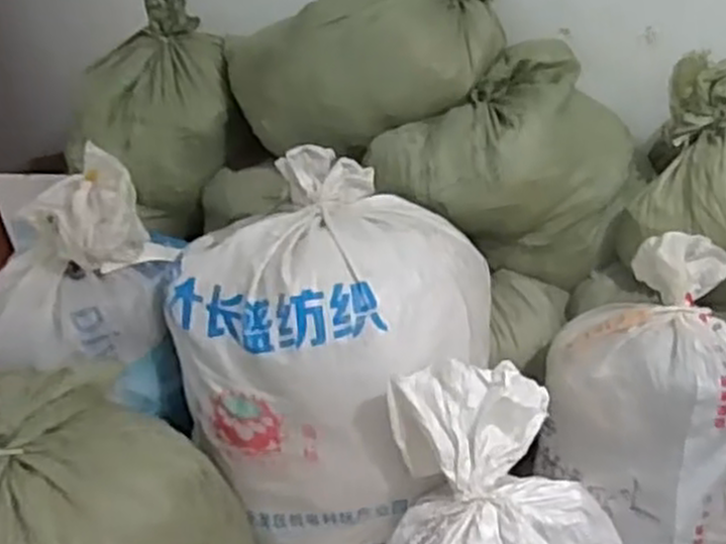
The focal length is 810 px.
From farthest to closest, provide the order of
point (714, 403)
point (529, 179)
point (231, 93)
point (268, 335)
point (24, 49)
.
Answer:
point (24, 49) > point (231, 93) > point (529, 179) > point (268, 335) > point (714, 403)

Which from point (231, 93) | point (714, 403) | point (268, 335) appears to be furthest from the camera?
point (231, 93)

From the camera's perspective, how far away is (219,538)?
1.24m

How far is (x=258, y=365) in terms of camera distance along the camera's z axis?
4.192 feet

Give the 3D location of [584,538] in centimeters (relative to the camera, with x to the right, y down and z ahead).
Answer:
(30.9, 37.3, 111.9)

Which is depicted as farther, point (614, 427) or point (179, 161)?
point (179, 161)

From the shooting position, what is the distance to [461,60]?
5.050 feet

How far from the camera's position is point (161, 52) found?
1958 mm

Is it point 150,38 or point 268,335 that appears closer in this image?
point 268,335

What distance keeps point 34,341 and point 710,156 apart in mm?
1165

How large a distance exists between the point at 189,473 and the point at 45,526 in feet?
0.57

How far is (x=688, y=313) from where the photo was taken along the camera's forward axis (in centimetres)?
123.0

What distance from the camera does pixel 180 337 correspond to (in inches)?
55.46

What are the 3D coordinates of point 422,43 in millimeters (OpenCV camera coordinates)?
(113, -430, 1510)

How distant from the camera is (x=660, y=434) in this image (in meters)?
1.18

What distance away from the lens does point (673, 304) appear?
1.24 meters

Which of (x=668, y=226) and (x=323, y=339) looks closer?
(x=323, y=339)

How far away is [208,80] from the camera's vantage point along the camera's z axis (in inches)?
76.44

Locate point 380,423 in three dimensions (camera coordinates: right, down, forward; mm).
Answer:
(30, 222, 1226)

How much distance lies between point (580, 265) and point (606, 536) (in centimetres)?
58.8

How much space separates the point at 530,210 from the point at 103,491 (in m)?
0.83

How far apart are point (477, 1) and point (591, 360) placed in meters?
0.77

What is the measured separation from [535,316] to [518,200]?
0.22 meters
